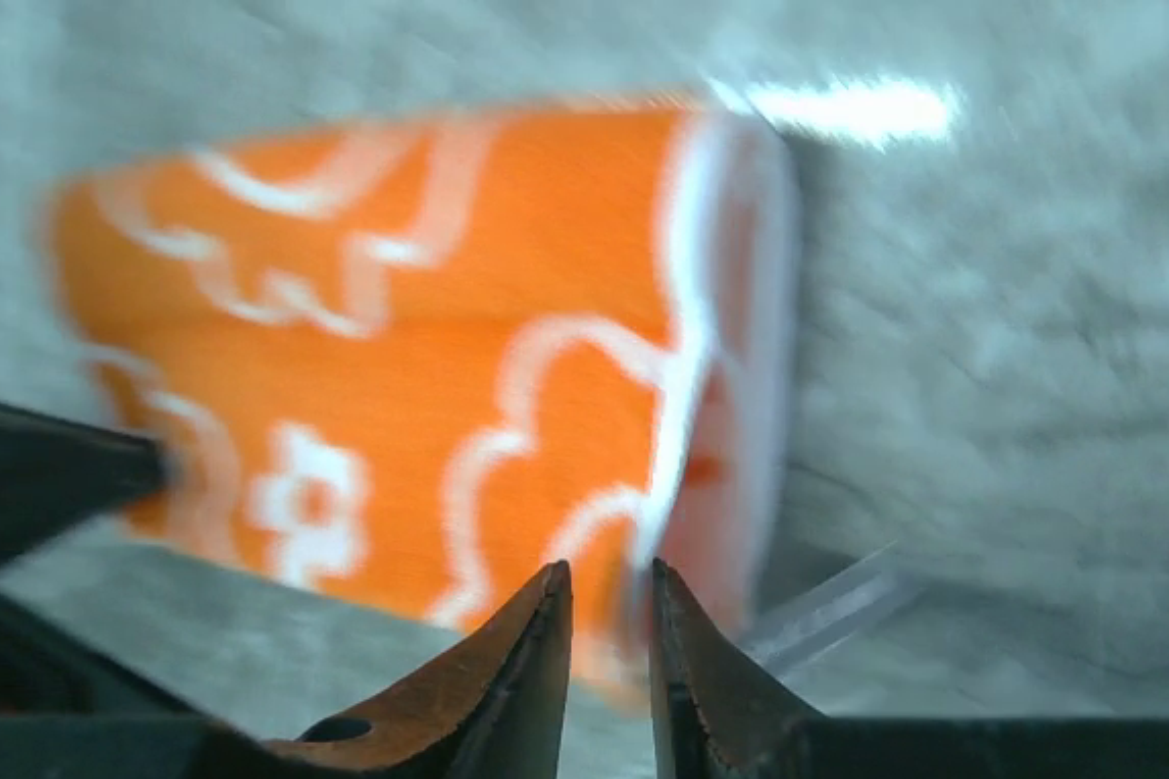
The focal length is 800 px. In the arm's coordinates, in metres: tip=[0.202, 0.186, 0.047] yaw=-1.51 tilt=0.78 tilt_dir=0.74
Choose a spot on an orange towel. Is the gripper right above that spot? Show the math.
Orange towel: at (441, 355)
Spot straight below the gripper: (652, 557)
Gap right in the image ≈ -0.063 m
Gap up in the image ≈ 0.035 m
Image right, in the arm's axes = (cos(yaw), sin(yaw)) = (cos(-1.51), sin(-1.51)) = (0.061, -0.998)
Image up, in the arm's axes = (-sin(yaw), cos(yaw)) = (0.998, 0.061)
Move = gap right × image right + gap up × image up = -0.063 × (0.061, -0.998) + 0.035 × (0.998, 0.061) = (0.031, 0.065) m
Target = tip + move = (0.202, 0.186) + (0.031, 0.065) = (0.233, 0.251) m
Length of the move = √(0.031² + 0.065²) = 0.072 m
Lined up (within 0.02 m)? 0.072 ≥ 0.02, so no
